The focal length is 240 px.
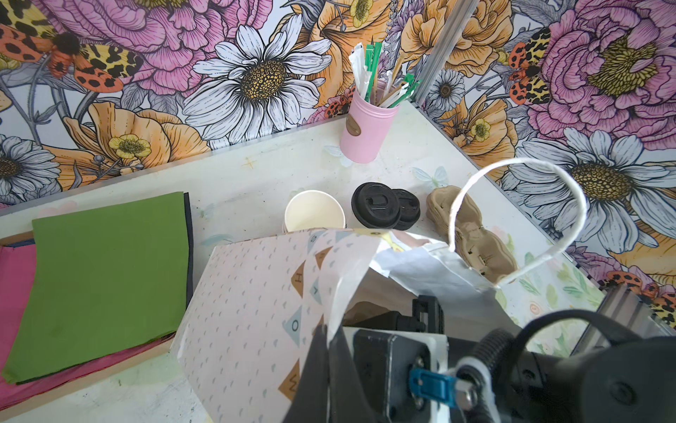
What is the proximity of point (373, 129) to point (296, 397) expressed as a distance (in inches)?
20.55

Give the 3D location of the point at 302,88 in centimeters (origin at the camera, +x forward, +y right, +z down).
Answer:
(57.9, -6.6, -26.2)

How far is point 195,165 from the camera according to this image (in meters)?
0.519

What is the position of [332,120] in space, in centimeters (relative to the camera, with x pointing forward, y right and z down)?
(70.9, 0.8, -23.2)

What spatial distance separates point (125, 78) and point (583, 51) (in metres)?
0.890

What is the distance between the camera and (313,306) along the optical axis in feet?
0.354

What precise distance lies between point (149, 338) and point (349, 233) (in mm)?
335

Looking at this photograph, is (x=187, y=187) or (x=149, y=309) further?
(x=187, y=187)

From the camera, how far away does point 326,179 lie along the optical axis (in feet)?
1.860

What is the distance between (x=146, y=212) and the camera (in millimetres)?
373

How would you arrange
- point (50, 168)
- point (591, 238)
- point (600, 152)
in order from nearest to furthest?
point (50, 168), point (600, 152), point (591, 238)

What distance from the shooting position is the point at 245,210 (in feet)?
1.590

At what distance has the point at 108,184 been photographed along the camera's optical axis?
1.570ft

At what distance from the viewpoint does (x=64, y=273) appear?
0.329 metres

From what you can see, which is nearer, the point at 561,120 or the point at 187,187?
the point at 187,187

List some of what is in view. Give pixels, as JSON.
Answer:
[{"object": "paper bag", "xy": [256, 293]}]

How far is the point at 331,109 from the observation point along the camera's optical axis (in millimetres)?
691

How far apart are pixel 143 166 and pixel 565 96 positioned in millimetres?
964
